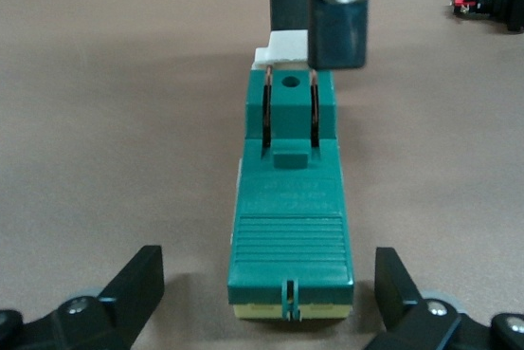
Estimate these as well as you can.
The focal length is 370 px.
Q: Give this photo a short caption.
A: Knife switch between gripper fingers
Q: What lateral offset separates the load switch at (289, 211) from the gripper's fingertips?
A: 9 mm to the right.
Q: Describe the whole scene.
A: A knife-style electrical switch with a green cover lies on a plain, light brownish-grey surface, with a dark cylindrical part overlapping its far end. Two black gripper fingers with metal screws reach in from the bottom corners. A small black and red object is partly visible in the top right corner.
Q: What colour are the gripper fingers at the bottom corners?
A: The gripper fingers are black.
